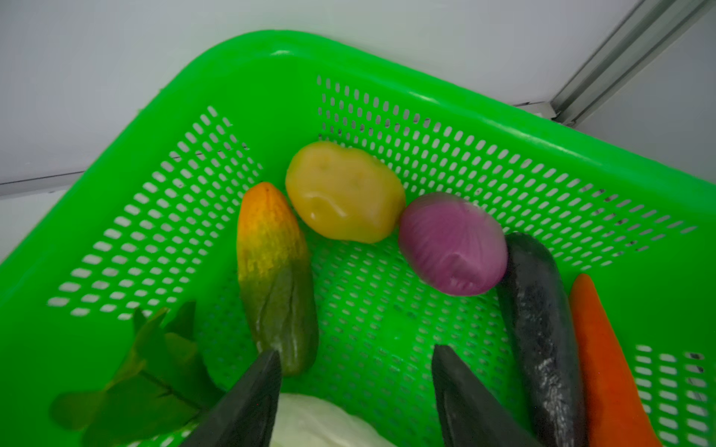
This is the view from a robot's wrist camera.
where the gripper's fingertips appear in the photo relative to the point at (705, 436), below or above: Above.
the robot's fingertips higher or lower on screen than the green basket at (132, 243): Lower.
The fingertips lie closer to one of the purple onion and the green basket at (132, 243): the purple onion.
